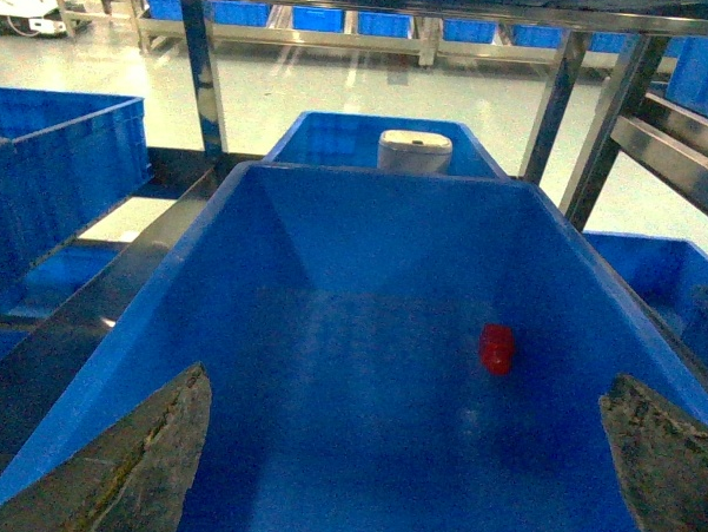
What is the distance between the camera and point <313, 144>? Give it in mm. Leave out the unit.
961

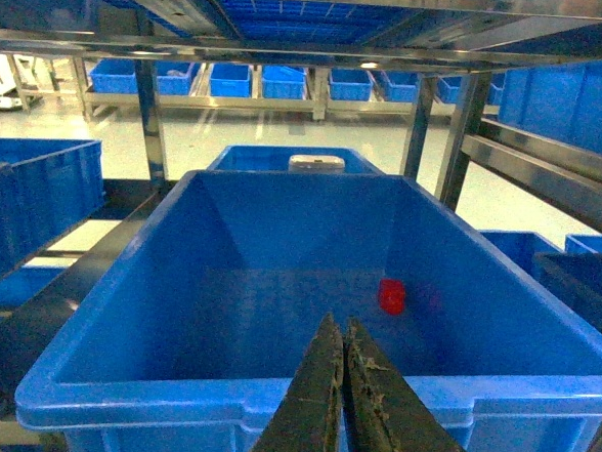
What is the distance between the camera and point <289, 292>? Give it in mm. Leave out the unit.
644

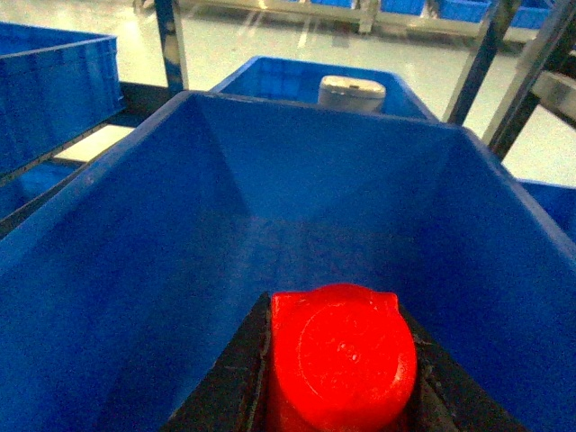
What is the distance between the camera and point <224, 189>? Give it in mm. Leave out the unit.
506

